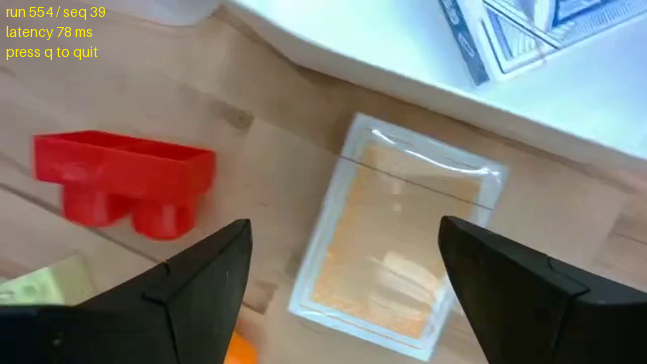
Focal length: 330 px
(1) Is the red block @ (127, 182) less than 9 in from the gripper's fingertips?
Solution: Yes.
